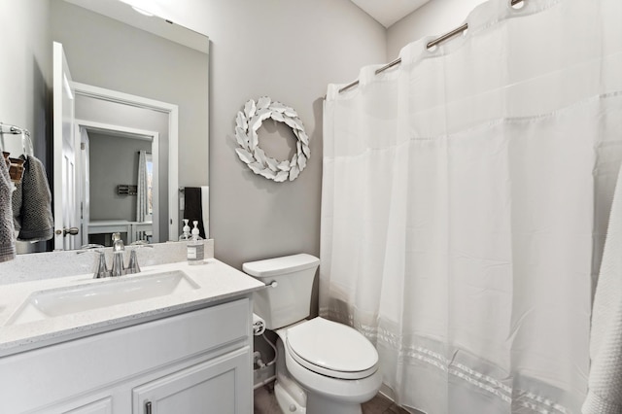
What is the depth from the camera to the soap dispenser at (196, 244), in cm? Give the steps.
Opposite edges: (194, 220), (196, 263)
True size across the line of sight ≈ 20.9 cm
Size in pixels = √((196 - 194)² + (263 - 220)²) = 43 px
Focal length ≈ 270 px
Depth = focal length × true size / size in pixels = 270 × 20.9 / 43 = 131.2 cm
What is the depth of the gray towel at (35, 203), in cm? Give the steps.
Opposite edges: (28, 154), (34, 241)
True size across the line of sight ≈ 32.0 cm
Size in pixels = √((34 - 28)² + (241 - 154)²) = 87 px
Depth = focal length × true size / size in pixels = 270 × 32.0 / 87 = 99.3 cm
